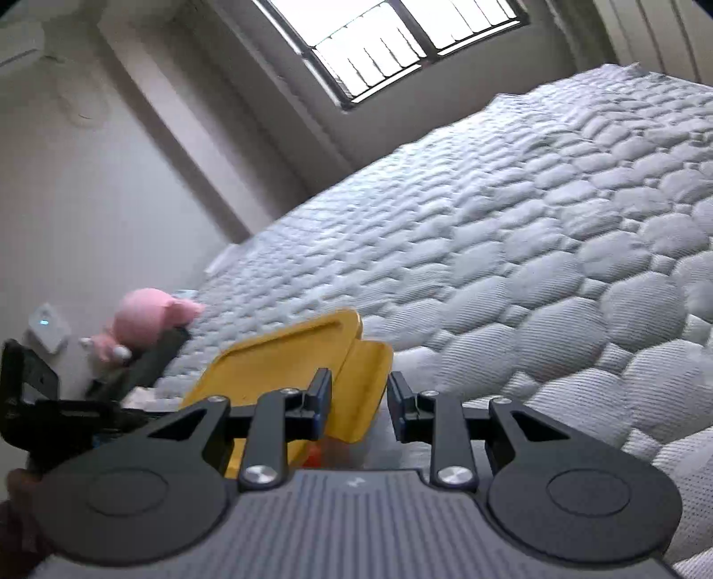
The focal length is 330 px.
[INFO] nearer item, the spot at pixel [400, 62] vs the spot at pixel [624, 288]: the spot at pixel [624, 288]
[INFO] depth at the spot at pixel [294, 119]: 1.90 metres
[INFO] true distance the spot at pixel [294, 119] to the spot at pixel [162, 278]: 1.30 metres
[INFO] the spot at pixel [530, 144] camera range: 0.50 metres
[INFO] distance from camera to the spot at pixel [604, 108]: 0.43 metres
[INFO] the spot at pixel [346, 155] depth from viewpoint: 2.06 metres
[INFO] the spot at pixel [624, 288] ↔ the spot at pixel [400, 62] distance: 2.04 metres
